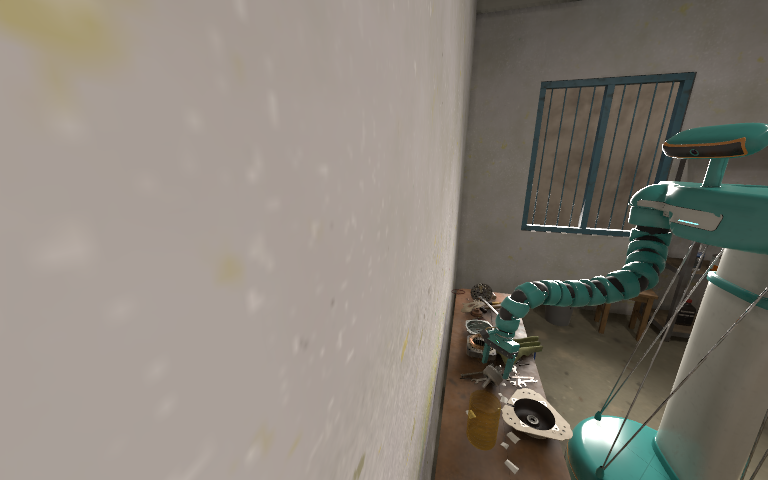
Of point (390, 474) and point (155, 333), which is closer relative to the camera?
point (155, 333)

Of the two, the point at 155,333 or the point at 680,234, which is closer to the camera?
the point at 155,333

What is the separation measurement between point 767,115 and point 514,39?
1.90 meters

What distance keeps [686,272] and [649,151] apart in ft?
8.41

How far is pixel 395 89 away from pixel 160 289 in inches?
8.83

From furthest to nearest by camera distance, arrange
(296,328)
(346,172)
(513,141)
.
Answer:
(513,141) → (346,172) → (296,328)

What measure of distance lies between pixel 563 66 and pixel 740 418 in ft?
8.14

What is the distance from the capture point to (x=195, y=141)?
0.227ft

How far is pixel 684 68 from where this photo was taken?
7.053ft

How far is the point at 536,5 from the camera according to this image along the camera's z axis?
228.7 cm

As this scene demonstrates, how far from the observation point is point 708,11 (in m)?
2.04

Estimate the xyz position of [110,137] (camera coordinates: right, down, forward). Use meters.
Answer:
(-0.051, -0.019, 0.053)

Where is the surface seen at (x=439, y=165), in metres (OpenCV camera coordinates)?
(0.117, -0.156, 0.600)

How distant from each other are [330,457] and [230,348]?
0.12 m

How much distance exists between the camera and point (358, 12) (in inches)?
6.02

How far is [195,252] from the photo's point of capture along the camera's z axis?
0.07 metres

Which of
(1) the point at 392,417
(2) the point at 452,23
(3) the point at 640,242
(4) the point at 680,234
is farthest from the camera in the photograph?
(3) the point at 640,242

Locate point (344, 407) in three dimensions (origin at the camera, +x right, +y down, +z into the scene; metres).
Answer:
(-0.025, 0.106, 0.180)

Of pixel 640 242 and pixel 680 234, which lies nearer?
pixel 680 234

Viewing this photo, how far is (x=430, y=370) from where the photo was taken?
80.5 cm

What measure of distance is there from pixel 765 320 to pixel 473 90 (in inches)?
93.33

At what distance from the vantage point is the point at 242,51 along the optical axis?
8.1 cm

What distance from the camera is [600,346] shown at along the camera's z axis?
225.4 centimetres
